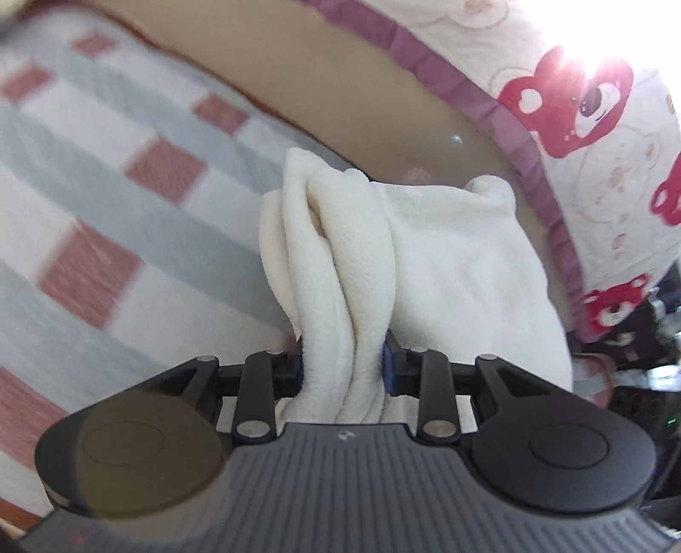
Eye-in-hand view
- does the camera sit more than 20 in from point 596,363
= yes
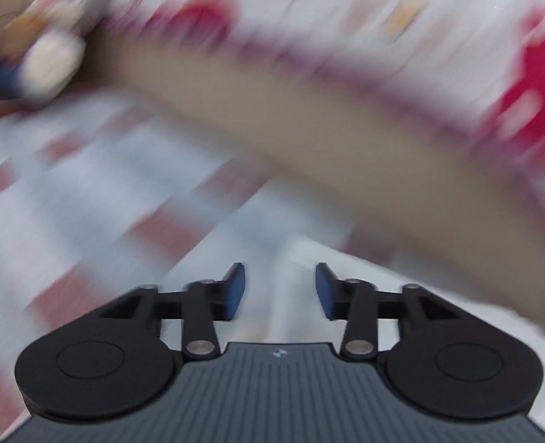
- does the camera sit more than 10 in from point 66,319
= no
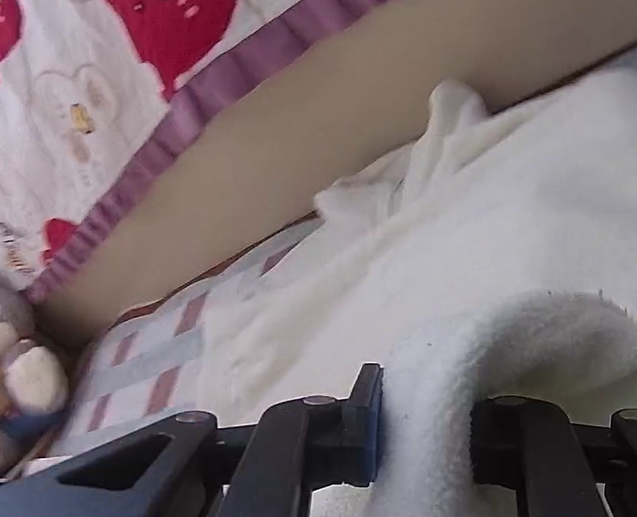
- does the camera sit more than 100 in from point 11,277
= no
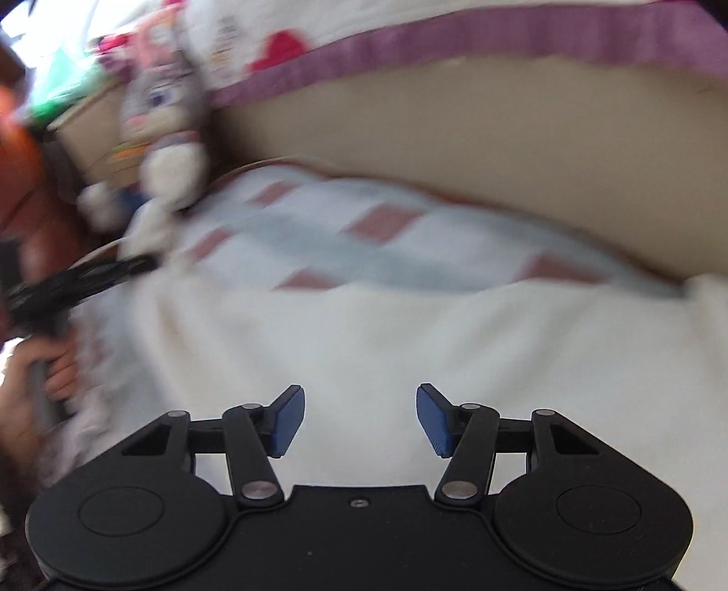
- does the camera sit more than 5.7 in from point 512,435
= no
